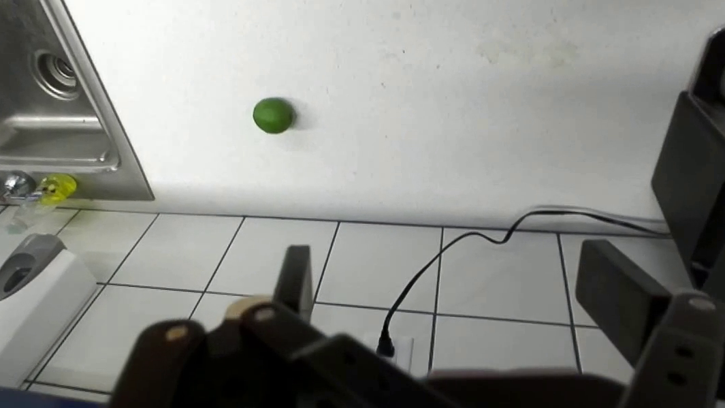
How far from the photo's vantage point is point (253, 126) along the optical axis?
2.884 ft

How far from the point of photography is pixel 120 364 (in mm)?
779

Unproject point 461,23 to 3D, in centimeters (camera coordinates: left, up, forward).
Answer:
(-13.8, 25.2, 69.8)

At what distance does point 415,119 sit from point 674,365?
0.742 m

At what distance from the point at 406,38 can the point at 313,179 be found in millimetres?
325

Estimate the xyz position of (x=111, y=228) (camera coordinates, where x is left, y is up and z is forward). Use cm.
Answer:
(54.0, -5.3, 105.6)

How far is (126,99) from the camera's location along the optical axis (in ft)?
2.931

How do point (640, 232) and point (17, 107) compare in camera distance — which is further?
point (17, 107)

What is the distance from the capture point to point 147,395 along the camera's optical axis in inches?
3.40

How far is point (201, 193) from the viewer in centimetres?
101.4

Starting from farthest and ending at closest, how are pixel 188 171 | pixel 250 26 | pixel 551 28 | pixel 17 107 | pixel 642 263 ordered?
1. pixel 17 107
2. pixel 188 171
3. pixel 642 263
4. pixel 250 26
5. pixel 551 28

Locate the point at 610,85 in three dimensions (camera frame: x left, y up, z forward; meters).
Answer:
(-0.352, 0.168, 0.715)

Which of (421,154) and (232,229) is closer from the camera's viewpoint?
(421,154)

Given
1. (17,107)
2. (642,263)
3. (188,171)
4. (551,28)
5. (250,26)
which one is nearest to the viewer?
(551,28)

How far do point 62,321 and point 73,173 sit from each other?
1.164ft

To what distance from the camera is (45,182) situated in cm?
104.7

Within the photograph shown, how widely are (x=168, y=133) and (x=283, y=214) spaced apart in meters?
0.267

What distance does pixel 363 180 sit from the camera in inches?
35.86

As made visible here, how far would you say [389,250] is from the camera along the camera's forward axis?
92.1 cm

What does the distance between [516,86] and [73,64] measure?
0.751 metres

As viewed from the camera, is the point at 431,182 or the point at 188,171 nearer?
the point at 431,182

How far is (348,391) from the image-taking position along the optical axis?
0.083 m

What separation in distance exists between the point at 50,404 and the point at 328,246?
62.6 cm
